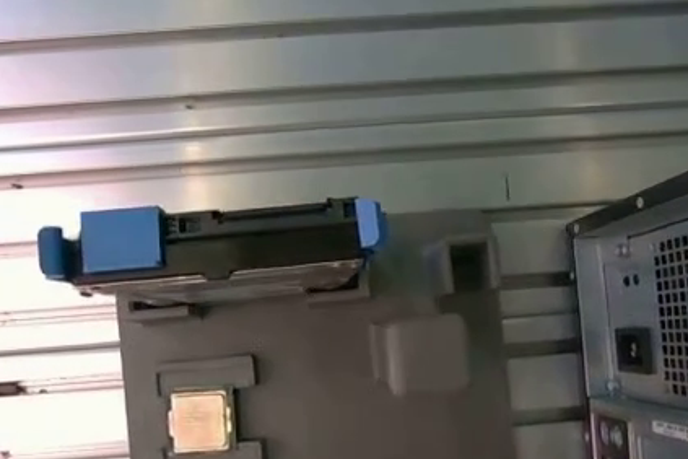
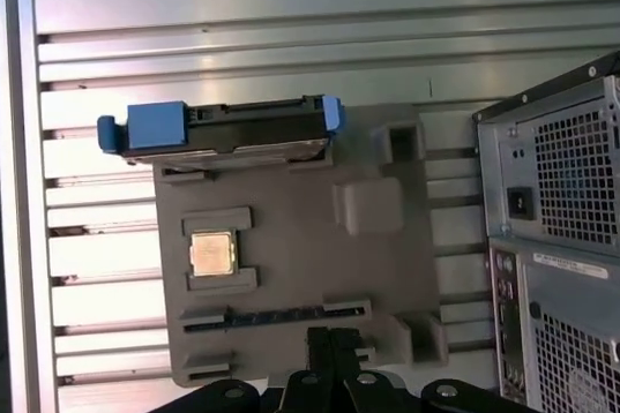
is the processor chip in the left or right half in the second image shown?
Left
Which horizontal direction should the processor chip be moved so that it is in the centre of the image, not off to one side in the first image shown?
Right
